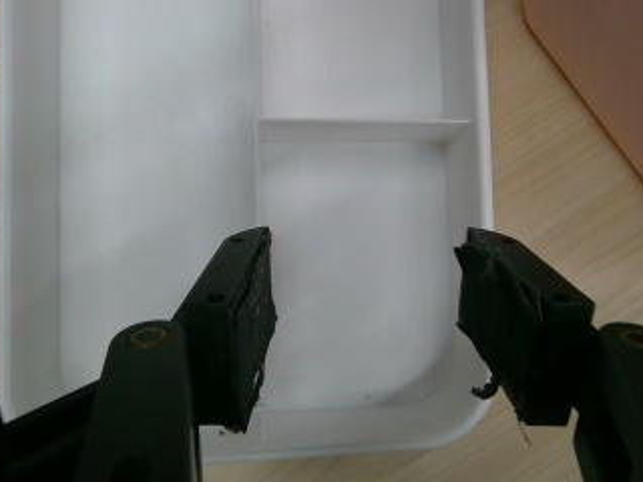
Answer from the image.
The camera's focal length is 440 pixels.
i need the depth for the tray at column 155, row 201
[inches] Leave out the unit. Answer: 6.5
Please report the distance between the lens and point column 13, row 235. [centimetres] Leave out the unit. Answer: 13.7
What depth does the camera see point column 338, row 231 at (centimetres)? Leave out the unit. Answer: 17.1
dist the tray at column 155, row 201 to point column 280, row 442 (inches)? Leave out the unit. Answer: 3.9
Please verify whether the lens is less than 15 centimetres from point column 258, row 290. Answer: Yes
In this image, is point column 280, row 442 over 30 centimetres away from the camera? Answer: No
